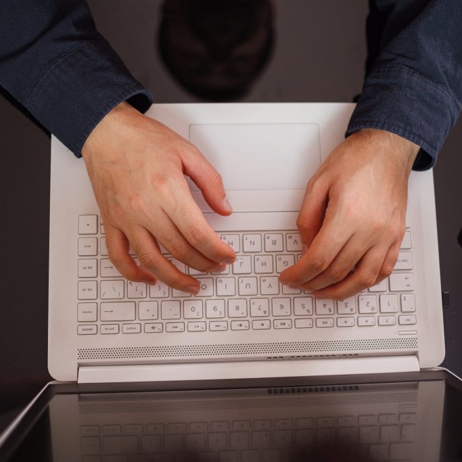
### Find out if the white laptop at (247,286) is farther than 27 cm from the camera
True or false?
True

### In this picture, how far from the camera is the laptop hinge at (247,369)? Measure in centimeters.
50

### what is distance of the laptop keyboard at (230,291) to the camera
Measure in centimeters.
50

### the depth at the speaker grille at (247,350)? Measure in centimeters.
50

### Does the surface at (339,257) fall at a range of less than 80 cm from the camera? True or false?
True

### Estimate depth: the shirt cuff at (84,93). Measure in centimeters.
49

### Give the depth of the surface at (159,149) relative to the camera. Measure in centimeters.
48

### The surface at (350,26): less than 30 cm from camera? True or false?
False

